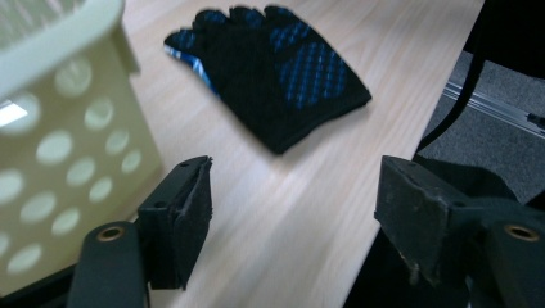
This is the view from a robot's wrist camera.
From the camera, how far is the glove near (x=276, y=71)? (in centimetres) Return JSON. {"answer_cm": 16.1}
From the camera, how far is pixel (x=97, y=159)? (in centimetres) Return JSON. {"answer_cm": 9.4}
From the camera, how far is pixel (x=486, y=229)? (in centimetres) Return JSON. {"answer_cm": 6.1}
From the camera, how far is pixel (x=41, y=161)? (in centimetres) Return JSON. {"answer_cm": 7.6}
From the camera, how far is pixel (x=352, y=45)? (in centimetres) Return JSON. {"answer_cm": 19.4}
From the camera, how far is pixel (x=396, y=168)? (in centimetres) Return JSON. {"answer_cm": 8.7}
